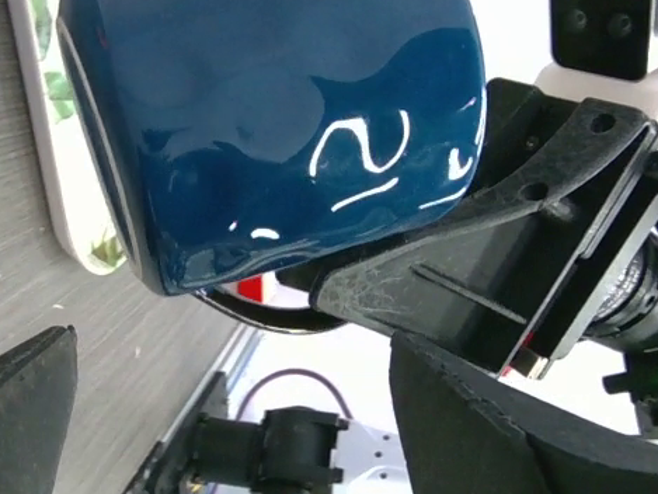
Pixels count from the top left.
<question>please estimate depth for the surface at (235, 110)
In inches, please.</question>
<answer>4.8 inches</answer>
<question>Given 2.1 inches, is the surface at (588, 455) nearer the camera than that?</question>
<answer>no</answer>
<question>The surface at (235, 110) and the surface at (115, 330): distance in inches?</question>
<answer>13.4 inches</answer>
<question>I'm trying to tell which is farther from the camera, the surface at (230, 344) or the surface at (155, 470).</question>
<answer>the surface at (230, 344)</answer>
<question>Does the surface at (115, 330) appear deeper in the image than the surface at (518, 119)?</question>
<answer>yes</answer>
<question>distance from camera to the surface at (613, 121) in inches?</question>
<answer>8.3 inches</answer>
